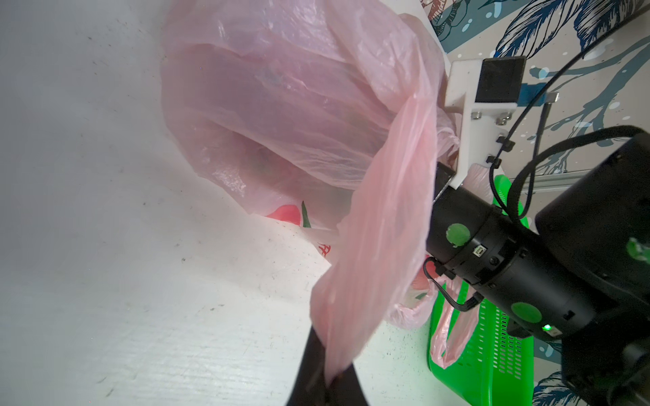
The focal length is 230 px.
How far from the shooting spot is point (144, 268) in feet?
0.504

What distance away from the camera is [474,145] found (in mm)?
171

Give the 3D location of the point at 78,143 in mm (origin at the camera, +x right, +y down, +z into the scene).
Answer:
(-148, -31, 137)

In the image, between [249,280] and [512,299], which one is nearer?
[512,299]

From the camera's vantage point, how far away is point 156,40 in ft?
0.544

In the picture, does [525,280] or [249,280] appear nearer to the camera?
[525,280]

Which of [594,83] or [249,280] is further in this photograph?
[594,83]

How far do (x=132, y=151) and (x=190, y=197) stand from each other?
0.145 ft

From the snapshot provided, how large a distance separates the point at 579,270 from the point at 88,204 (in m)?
0.294

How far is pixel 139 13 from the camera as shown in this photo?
160 millimetres

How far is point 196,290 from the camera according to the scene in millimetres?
173

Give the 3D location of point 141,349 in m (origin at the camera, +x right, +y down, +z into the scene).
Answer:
(-0.120, 0.094, 0.150)

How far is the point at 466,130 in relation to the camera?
0.535ft

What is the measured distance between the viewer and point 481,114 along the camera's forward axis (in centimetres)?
16.5

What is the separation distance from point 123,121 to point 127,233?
69 mm

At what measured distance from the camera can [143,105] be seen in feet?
0.520

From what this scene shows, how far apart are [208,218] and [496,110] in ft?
0.740
